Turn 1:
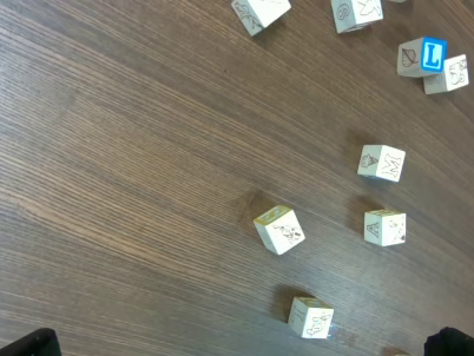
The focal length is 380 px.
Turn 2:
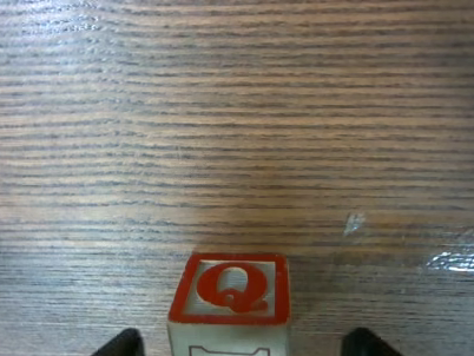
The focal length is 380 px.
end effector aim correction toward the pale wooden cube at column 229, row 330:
Left by 4 mm, up by 9 mm
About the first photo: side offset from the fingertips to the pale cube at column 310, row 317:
Right by 57 mm
